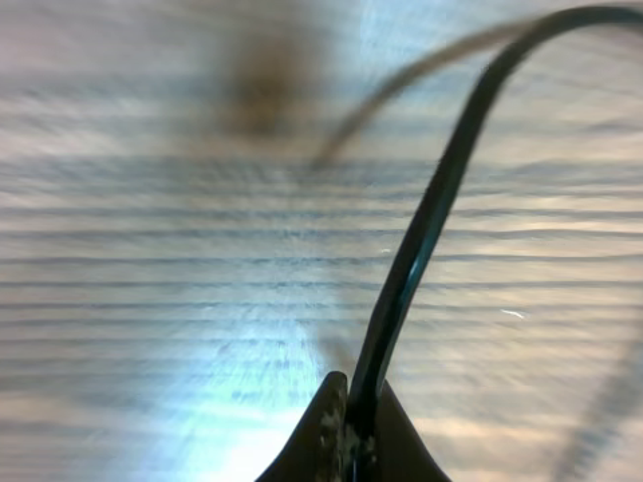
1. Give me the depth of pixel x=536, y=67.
13cm
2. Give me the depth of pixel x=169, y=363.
15cm
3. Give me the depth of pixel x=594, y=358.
16cm
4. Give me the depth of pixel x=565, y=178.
14cm
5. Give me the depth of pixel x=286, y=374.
16cm
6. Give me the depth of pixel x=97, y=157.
13cm
